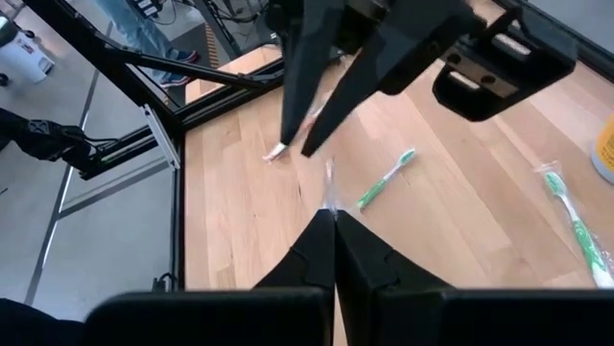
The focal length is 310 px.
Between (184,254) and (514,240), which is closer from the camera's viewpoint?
(514,240)

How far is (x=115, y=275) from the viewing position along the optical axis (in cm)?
170.2

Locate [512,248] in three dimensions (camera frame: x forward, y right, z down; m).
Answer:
(0.374, 0.251, 0.094)

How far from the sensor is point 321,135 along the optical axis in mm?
109

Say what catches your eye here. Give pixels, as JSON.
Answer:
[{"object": "wrapped toothbrush", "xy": [329, 192]}]

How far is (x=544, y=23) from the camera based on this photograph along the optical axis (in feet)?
0.418

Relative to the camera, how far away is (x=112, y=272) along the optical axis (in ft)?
5.639

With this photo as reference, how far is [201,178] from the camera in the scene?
0.635m

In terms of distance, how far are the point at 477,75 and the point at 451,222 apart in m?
0.310

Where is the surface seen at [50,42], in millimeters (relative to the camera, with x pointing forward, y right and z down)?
(4157, -3437, -1722)

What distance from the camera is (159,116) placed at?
2.247 feet

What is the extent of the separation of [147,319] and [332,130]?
8.7 centimetres

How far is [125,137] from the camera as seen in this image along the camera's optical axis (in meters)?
0.776

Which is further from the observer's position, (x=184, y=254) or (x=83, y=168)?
(x=83, y=168)

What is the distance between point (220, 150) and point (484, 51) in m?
0.581

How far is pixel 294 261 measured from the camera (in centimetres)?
6.8

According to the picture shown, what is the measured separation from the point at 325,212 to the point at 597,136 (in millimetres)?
490

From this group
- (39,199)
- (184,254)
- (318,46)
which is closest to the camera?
(318,46)
